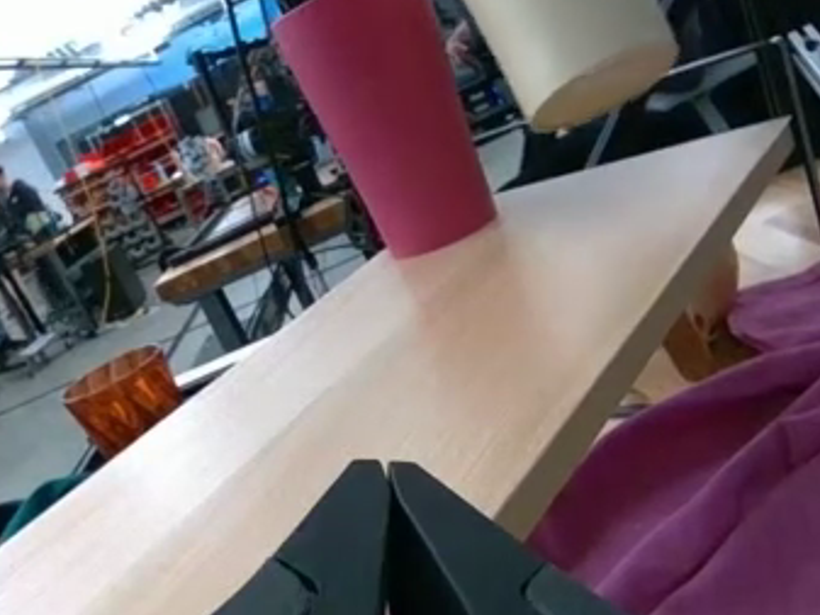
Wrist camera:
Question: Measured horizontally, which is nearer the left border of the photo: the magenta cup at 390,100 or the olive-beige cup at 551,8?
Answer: the magenta cup

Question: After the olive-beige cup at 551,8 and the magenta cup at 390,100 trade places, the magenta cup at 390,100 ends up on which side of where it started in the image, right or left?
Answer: right

